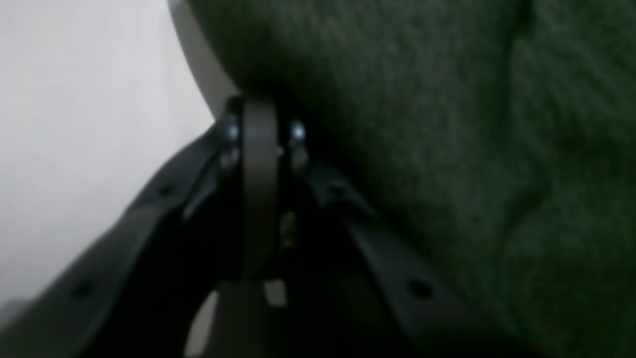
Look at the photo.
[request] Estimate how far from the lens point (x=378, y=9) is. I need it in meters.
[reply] 0.10 m
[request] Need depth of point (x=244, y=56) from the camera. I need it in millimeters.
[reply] 103 mm
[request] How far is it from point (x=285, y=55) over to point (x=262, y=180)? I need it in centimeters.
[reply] 3 cm
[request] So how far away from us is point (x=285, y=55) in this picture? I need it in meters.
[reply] 0.10 m
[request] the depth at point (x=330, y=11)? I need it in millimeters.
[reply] 97 mm
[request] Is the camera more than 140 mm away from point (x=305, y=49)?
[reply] no
